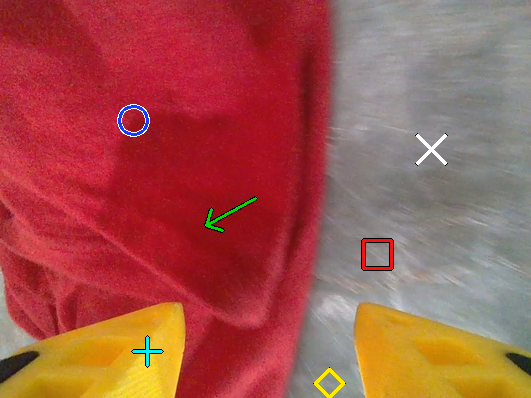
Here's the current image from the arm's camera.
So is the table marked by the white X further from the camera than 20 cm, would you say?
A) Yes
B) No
B) No
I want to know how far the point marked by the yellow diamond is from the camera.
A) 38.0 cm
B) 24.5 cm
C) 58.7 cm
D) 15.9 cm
D) 15.9 cm
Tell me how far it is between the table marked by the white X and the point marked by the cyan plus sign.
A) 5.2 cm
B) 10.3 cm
B) 10.3 cm
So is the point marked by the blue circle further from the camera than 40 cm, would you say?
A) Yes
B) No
B) No
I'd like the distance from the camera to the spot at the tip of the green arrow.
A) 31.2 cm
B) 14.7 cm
B) 14.7 cm
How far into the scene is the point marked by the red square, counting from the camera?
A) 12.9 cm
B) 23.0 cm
A) 12.9 cm
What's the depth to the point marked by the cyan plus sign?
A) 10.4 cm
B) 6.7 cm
B) 6.7 cm
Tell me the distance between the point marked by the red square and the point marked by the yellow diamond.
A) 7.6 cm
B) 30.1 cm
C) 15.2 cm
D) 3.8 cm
A) 7.6 cm
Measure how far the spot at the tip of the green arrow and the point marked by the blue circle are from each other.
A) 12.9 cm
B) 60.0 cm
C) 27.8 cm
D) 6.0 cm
D) 6.0 cm
